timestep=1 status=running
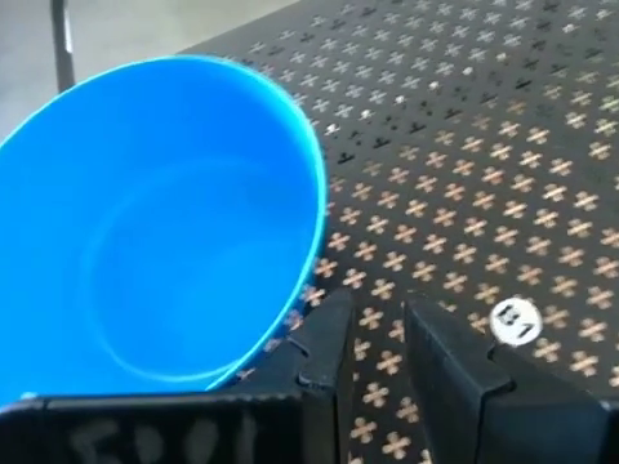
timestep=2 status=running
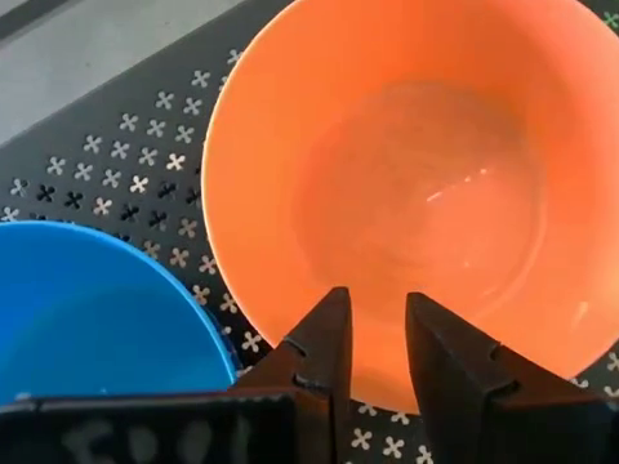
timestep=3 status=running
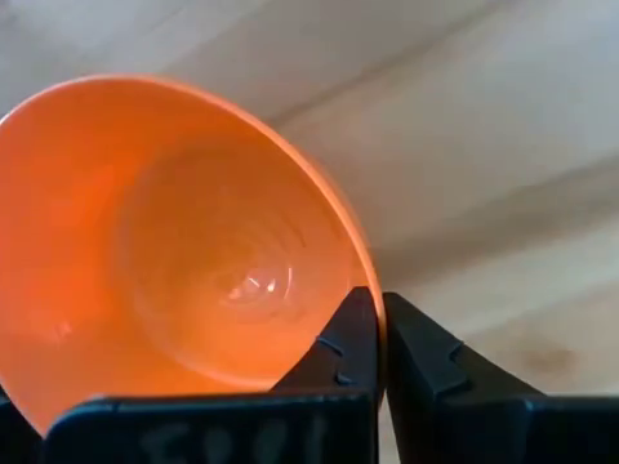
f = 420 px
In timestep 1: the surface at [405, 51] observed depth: 186 mm.
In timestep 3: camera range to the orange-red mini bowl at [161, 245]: 148 mm.
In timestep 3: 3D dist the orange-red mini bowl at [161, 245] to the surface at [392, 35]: 102 mm.
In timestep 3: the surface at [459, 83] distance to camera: 125 mm.
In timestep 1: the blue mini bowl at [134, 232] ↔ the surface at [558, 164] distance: 168 mm.
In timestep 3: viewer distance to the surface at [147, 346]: 150 mm.
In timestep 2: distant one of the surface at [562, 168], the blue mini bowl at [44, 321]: The blue mini bowl at [44, 321].
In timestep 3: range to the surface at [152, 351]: 150 mm.
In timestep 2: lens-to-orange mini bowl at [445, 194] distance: 141 mm.
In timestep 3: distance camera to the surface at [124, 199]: 142 mm.
